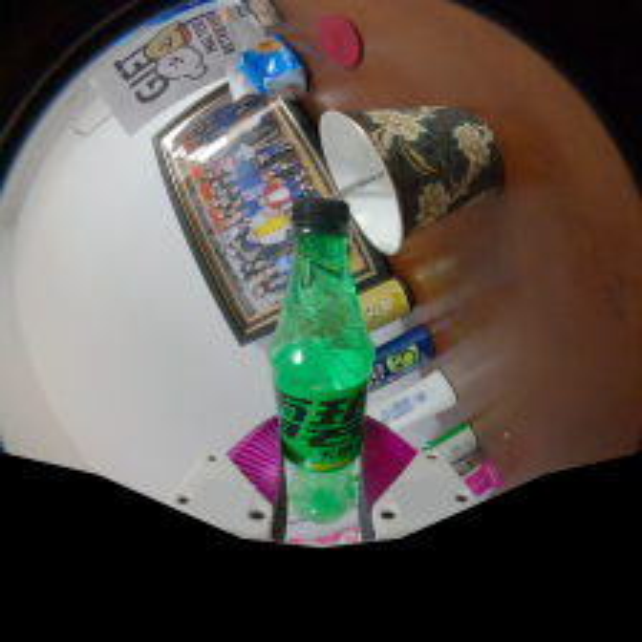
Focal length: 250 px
In this picture, how far from the camera is the green plastic bottle @ (322, 359) in cm?
9.2
How much farther into the scene does the surface at (207, 250) lie than the paper cup @ (425, 161) in cm?
40.1
How far would I have to move to get from the surface at (233, 442) to the surface at (156, 279) in a straight line in cm?
52.8
Find the depth of the surface at (156, 279). [cm]
54.9
Which one's further back, the surface at (207, 348) or the surface at (150, 460)?
surface at (150, 460)
What's the camera depth reading for the surface at (233, 442) in cm?
67.6
